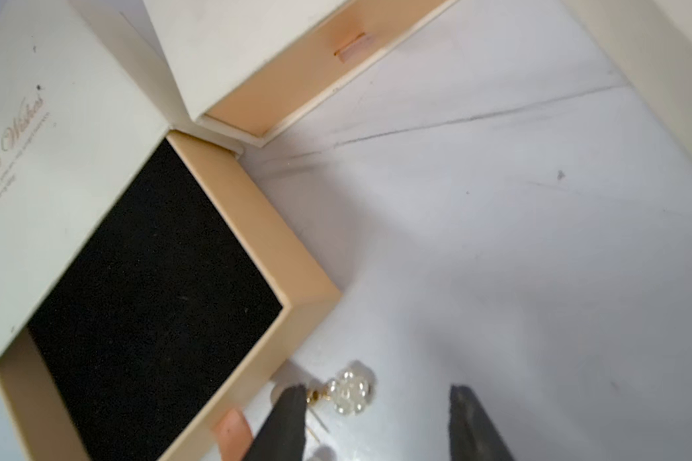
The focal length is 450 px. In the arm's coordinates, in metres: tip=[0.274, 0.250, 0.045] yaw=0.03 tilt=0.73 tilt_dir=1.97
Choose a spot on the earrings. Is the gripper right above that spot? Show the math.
Earrings: pixel (349, 391)
Where the gripper would land: (414, 382)
Gap right in the image ≈ -0.020 m
Gap up in the image ≈ -0.003 m
Image right, in the arm's axes = (cos(yaw), sin(yaw)) = (cos(0.03), sin(0.03)) = (1.000, 0.030)
Image up, in the arm's axes = (-sin(yaw), cos(yaw)) = (-0.030, 1.000)
Move = gap right · image right + gap up · image up = -0.020 · (1.000, 0.030) + (-0.003) · (-0.030, 1.000) = (-0.020, -0.004) m
Target = tip + move = (0.274, 0.250) + (-0.020, -0.004) = (0.254, 0.246) m
Distance to move = √((-0.020)² + (-0.004)²) = 0.02040 m
Lined up (within 0.02 m)? 0.02040 ≥ 0.02, so no
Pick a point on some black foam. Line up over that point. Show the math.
Black foam: pixel (151, 298)
Where the gripper would land: (414, 382)
Gap right in the image ≈ -0.080 m
Gap up in the image ≈ 0.020 m
Image right, in the arm's axes = (cos(yaw), sin(yaw)) = (cos(0.03), sin(0.03)) = (1.000, 0.030)
Image up, in the arm's axes = (-sin(yaw), cos(yaw)) = (-0.030, 1.000)
Move = gap right · image right + gap up · image up = -0.080 · (1.000, 0.030) + 0.020 · (-0.030, 1.000) = (-0.081, 0.018) m
Target = tip + move = (0.274, 0.250) + (-0.081, 0.018) = (0.193, 0.268) m
Distance to move = √((-0.081)² + 0.018²) = 0.083 m
Lined up already (within 0.02 m)? 0.083 ≥ 0.02, so no
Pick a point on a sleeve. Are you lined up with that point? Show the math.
Sleeve: pixel (27, 169)
Where the gripper would land: (414, 382)
Gap right in the image ≈ -0.115 m
Gap up in the image ≈ 0.056 m
Image right, in the arm's axes = (cos(yaw), sin(yaw)) = (cos(0.03), sin(0.03)) = (1.000, 0.030)
Image up, in the arm's axes = (-sin(yaw), cos(yaw)) = (-0.030, 1.000)
Move = gap right · image right + gap up · image up = -0.115 · (1.000, 0.030) + 0.056 · (-0.030, 1.000) = (-0.117, 0.053) m
Target = tip + move = (0.274, 0.250) + (-0.117, 0.053) = (0.157, 0.303) m
Distance to move = √((-0.117)² + 0.053²) = 0.128 m
Lined up (within 0.02 m)? 0.128 ≥ 0.02, so no
